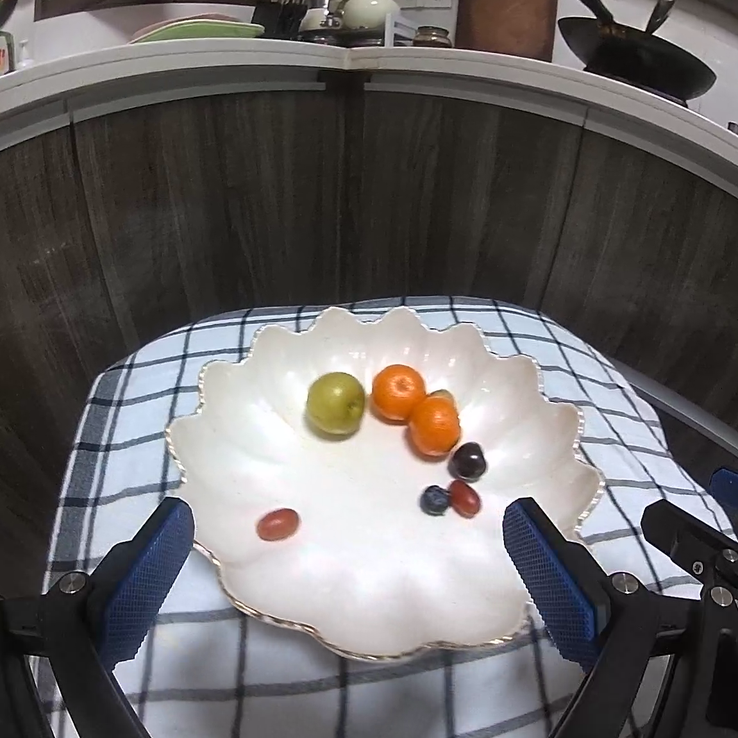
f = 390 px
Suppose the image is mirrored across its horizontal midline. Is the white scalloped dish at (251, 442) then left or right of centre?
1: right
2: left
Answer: 2
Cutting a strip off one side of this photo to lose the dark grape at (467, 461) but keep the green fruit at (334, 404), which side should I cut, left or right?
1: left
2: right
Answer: 2
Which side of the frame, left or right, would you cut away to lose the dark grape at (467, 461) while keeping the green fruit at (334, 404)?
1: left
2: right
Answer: 2
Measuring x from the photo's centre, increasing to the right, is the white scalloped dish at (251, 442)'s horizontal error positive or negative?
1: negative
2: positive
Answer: 1
